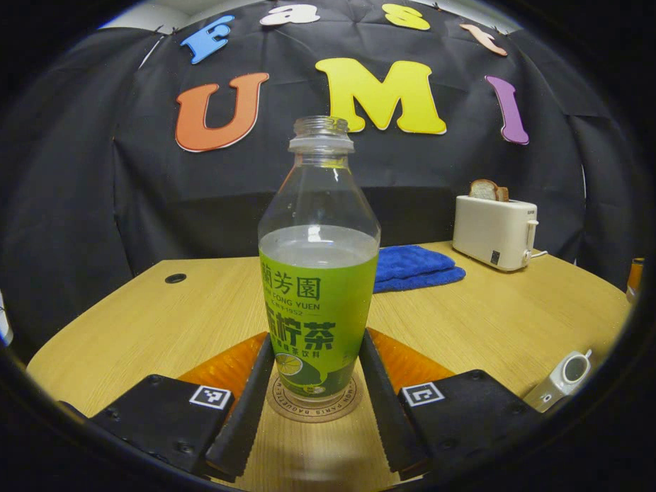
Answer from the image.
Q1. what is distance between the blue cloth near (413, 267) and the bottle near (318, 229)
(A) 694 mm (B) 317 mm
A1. B

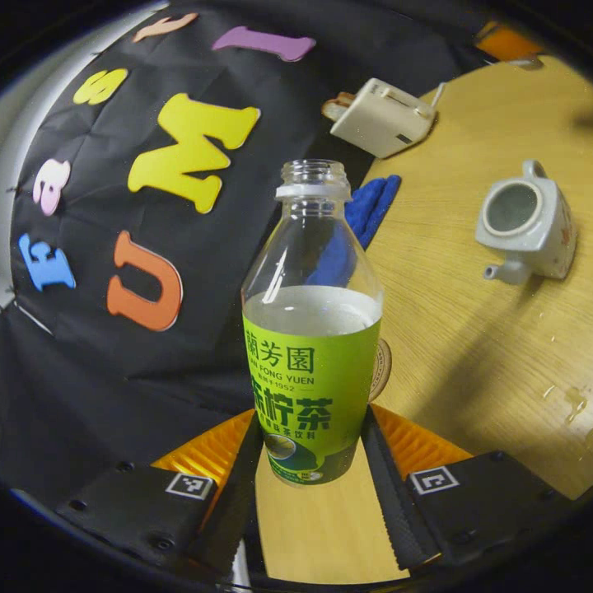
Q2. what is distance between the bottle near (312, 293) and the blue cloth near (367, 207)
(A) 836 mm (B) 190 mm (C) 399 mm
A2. C

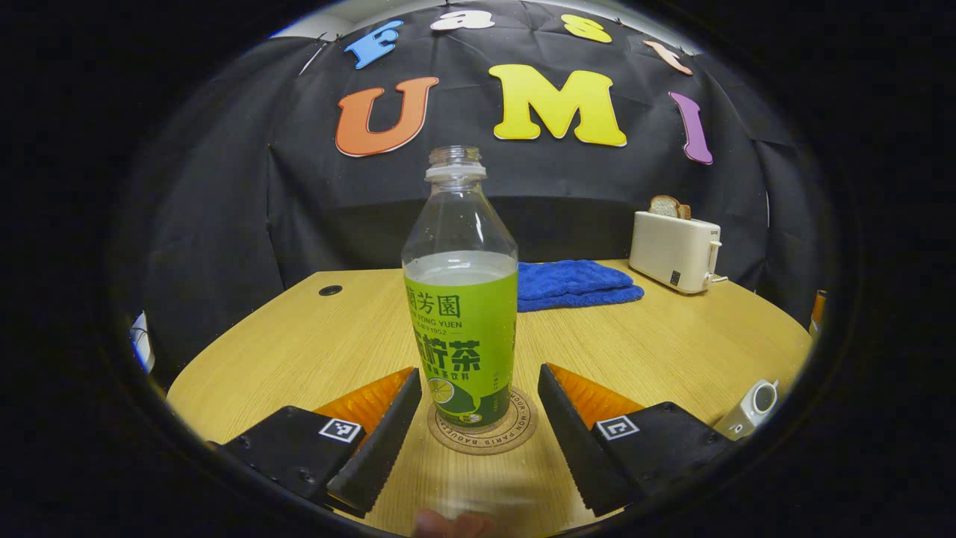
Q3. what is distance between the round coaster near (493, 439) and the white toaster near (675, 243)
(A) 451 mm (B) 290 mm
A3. A

